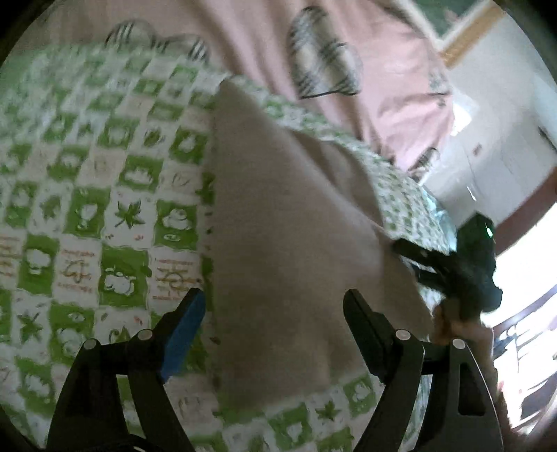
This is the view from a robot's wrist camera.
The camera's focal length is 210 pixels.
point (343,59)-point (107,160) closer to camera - point (107,160)
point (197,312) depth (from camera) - 10 cm
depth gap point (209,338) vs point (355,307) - 4 cm
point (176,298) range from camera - 13 cm
